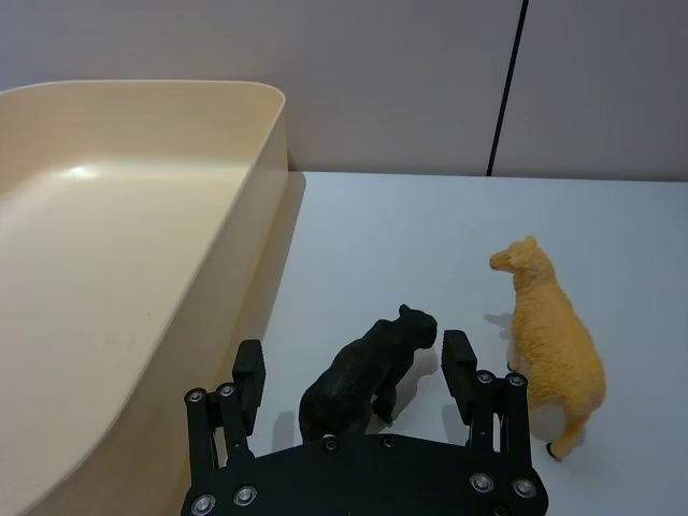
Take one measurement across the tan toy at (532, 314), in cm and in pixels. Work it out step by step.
Real size ≈ 8.3 cm
Edges: (503, 252), (584, 426)
Size in pixels = √((584 - 503)² + (426 - 252)²) = 192 px
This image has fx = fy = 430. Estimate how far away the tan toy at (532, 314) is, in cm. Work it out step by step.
Depth = focal length · real size / size in pixels = 430 · 8.3 / 192 = 18.6 cm
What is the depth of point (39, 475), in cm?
20.7
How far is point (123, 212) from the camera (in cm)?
35.1
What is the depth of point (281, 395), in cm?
22.3
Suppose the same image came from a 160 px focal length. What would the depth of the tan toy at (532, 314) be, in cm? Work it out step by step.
Depth = focal length · real size / size in pixels = 160 · 8.3 / 192 = 6.9 cm
